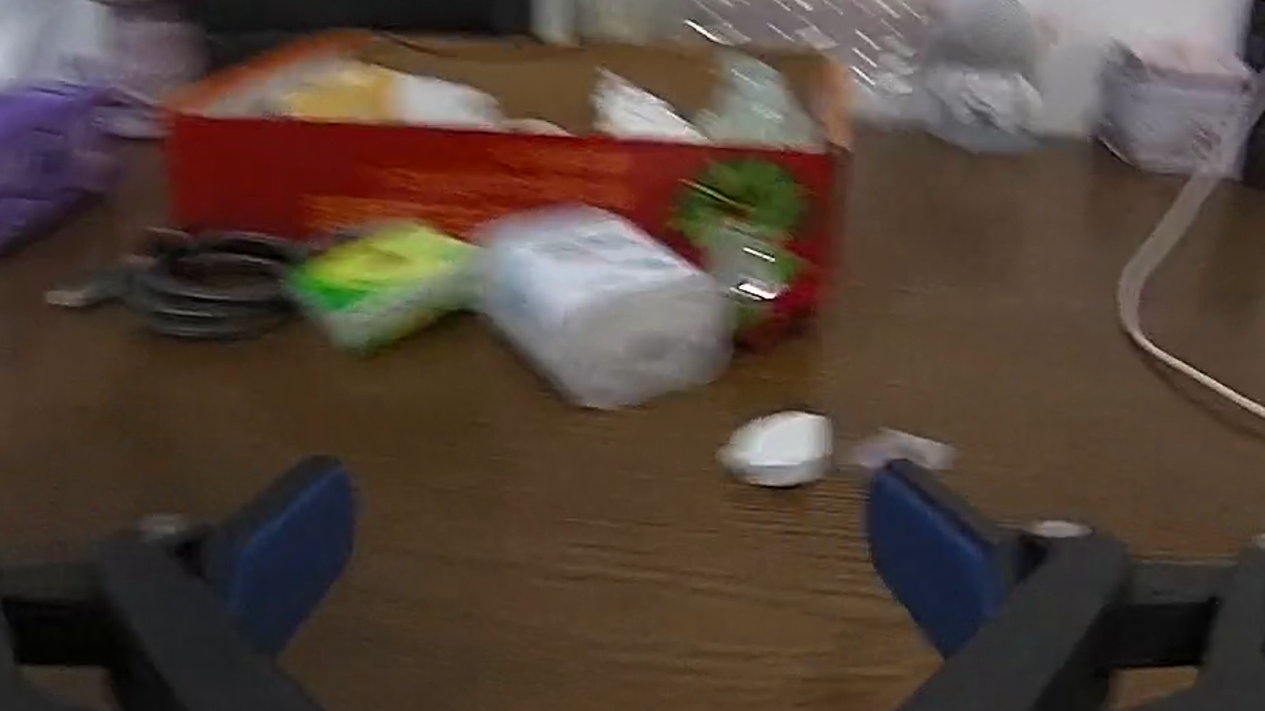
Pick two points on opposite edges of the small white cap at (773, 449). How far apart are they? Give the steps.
Real size ≈ 3.6 cm
Edges: (720, 449), (834, 449)
Size in the image = 834 − 720 = 114 px
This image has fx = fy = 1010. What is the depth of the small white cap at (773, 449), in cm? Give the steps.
Distance from the camera = focal length × real size / size in the image = 1010 × 3.6 / 114 = 31.9 cm
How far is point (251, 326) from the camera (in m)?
0.401
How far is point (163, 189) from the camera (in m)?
0.579
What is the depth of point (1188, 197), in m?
0.589
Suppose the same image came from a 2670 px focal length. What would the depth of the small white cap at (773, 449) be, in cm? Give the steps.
Distance from the camera = focal length × real size / size in the image = 2670 × 3.6 / 114 = 84.3 cm
